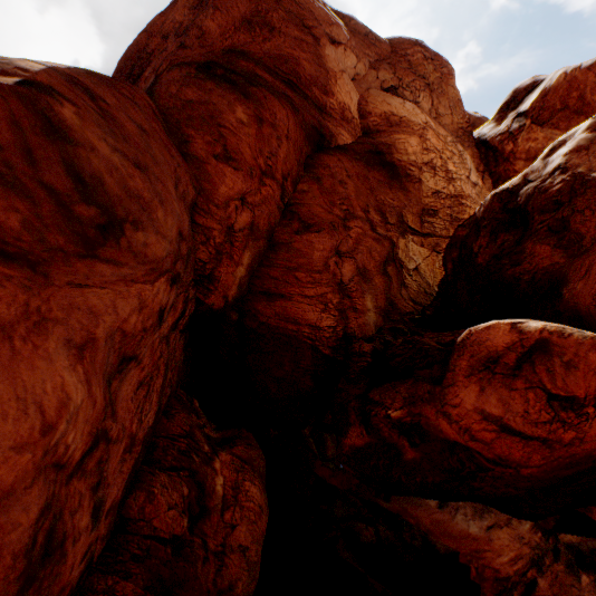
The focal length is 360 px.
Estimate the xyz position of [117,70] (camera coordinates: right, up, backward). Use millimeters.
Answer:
(-13079, 16350, -26251)

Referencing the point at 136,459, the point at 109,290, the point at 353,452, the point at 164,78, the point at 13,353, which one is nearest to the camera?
the point at 13,353

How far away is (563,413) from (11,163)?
13.1 meters

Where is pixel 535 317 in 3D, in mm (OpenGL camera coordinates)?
(6725, -588, -10431)

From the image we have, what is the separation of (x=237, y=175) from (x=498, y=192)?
373 inches

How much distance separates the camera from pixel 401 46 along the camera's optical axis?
26.9 metres

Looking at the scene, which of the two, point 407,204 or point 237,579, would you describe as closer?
point 237,579

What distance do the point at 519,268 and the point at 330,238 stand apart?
729 cm

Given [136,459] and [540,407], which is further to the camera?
[136,459]

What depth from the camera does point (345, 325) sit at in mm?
15704

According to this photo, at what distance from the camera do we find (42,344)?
728 centimetres

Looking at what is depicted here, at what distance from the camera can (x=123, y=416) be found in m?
9.70

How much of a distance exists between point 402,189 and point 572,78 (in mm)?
12839

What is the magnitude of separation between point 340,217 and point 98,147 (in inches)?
387

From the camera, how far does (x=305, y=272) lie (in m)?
15.6

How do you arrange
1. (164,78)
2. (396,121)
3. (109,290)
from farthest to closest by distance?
(396,121), (164,78), (109,290)

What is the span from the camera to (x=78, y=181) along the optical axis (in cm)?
865

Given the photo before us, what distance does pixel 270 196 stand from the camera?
15.6 m

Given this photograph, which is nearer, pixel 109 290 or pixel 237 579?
pixel 109 290

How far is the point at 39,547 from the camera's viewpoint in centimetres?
671

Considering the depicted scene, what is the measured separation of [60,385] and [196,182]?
939 centimetres

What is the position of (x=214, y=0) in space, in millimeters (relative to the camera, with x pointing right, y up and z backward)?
(-4138, 14603, -18291)

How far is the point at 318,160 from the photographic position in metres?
16.6
